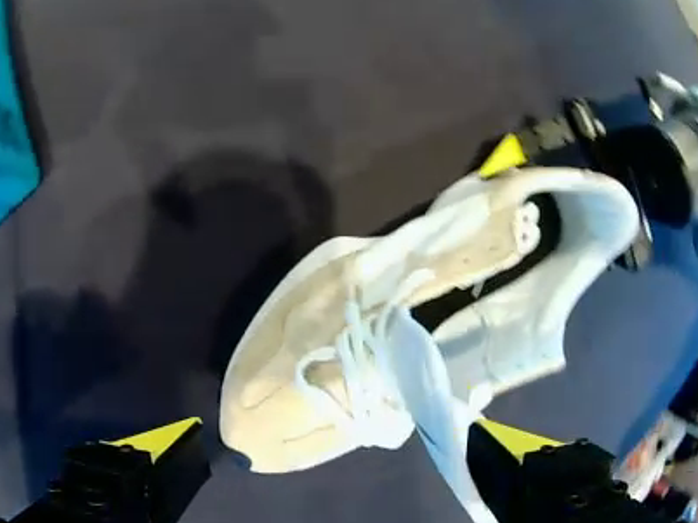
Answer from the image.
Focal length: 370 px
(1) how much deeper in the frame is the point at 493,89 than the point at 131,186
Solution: Something like 6.2 cm.
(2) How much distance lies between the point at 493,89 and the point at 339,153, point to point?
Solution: That's roughly 15.0 cm.
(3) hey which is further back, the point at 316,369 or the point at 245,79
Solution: I'd go with the point at 245,79.
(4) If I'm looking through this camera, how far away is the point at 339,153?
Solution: Close to 24.1 cm.
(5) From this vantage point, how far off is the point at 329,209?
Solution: Roughly 24.2 cm from the viewpoint.
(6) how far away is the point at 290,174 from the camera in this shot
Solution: It's 23.4 cm away.
